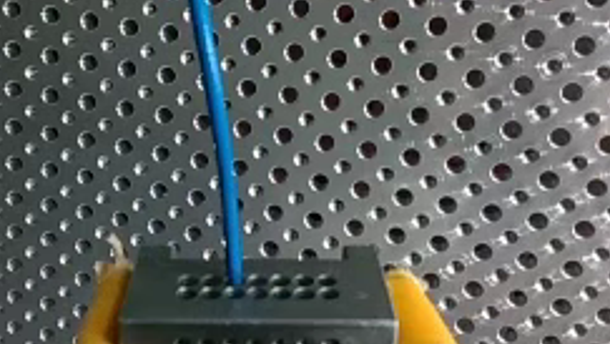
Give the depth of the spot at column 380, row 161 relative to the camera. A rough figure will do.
36 cm
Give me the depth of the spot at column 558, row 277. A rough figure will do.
36 cm
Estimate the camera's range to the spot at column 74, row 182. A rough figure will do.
39 cm
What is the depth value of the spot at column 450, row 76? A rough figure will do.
34 cm
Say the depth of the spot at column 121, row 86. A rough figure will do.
37 cm
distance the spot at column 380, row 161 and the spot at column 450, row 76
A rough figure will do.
5 cm
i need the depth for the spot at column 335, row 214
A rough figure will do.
37 cm
